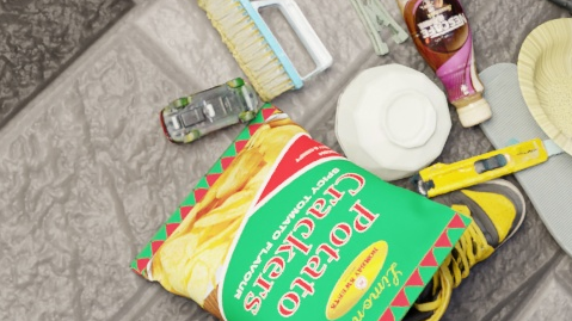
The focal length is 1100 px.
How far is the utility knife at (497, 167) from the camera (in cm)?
109.6
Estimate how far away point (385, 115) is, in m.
1.042
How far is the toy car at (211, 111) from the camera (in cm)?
101.6
